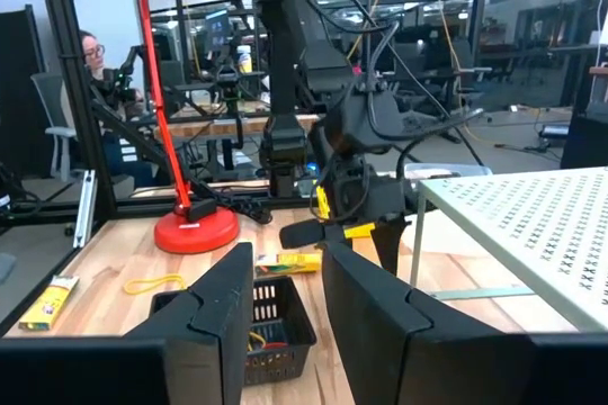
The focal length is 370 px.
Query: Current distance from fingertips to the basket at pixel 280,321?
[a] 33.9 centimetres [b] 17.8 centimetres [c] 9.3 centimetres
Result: a
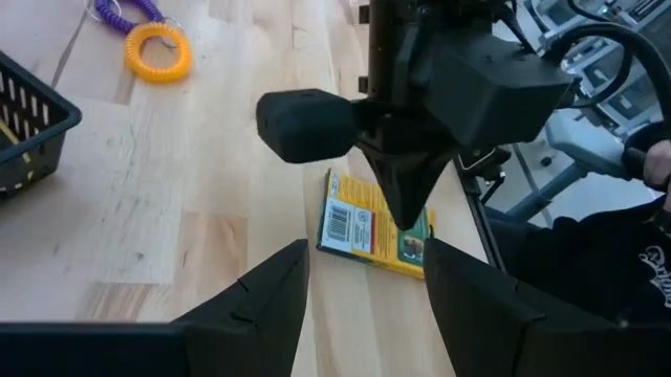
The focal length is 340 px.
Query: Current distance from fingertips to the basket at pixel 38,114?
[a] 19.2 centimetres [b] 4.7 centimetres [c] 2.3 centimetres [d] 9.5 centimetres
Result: a
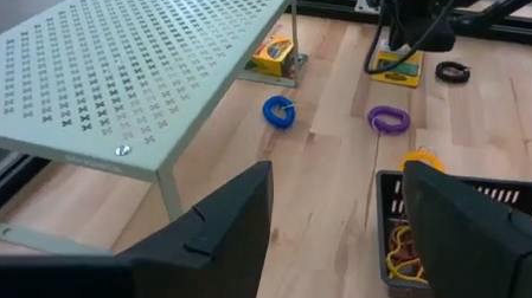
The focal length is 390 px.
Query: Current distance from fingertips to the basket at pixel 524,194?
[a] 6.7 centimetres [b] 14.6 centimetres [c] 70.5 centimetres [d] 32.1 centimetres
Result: d
